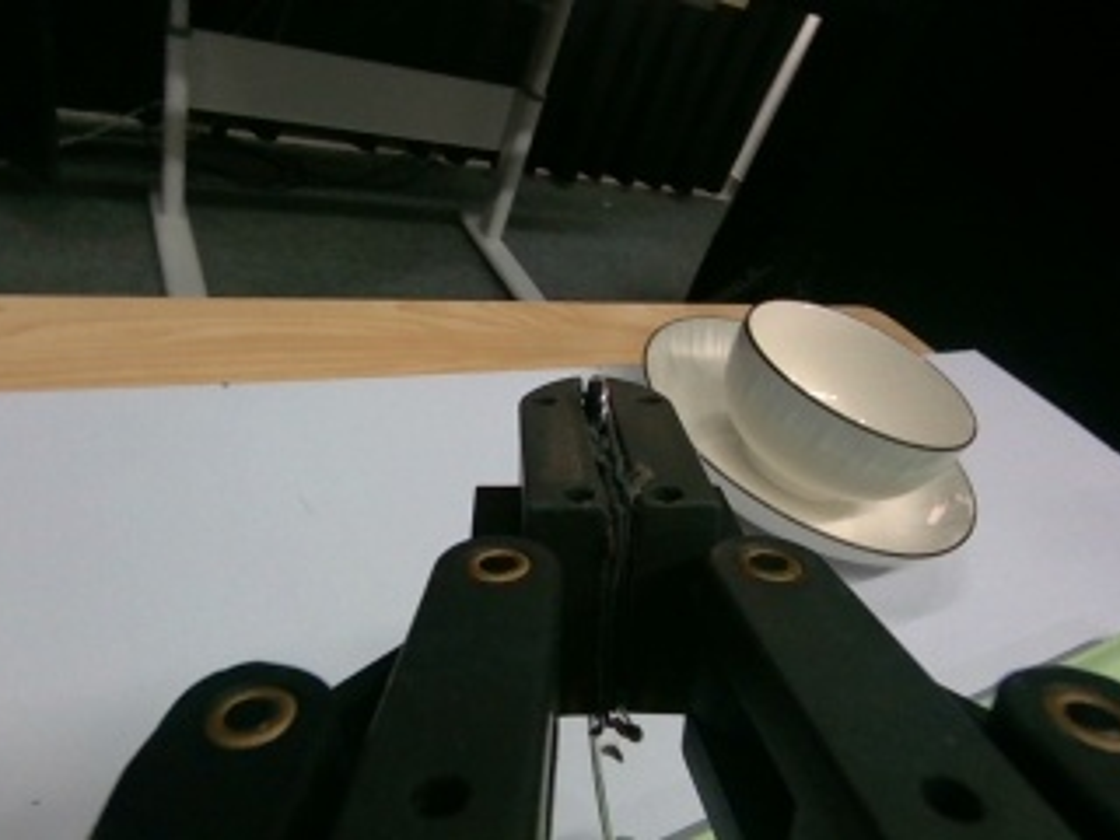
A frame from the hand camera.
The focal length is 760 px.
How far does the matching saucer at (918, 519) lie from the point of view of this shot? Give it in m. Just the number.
0.364
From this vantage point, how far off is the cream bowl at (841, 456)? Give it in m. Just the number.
0.323
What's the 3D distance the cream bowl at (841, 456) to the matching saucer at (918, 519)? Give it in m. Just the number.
0.076
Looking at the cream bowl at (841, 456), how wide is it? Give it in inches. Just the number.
4.1
